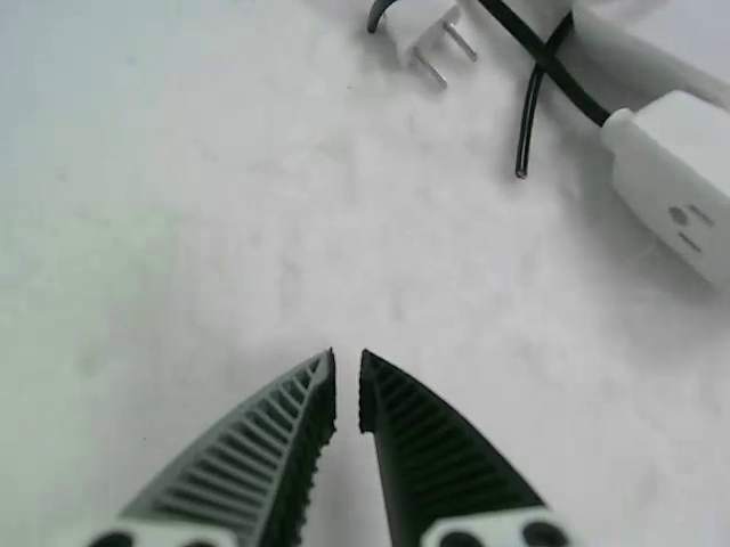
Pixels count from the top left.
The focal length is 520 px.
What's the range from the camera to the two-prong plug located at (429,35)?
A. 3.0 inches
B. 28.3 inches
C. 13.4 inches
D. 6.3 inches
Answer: D
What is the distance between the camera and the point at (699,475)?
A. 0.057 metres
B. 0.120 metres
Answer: B
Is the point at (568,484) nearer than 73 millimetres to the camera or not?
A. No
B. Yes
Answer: A
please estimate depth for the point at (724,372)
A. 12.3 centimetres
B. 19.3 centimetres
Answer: A
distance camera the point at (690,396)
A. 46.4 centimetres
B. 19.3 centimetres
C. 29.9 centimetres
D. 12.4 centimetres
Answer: D
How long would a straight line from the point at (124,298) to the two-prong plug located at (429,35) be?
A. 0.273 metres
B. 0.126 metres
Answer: B
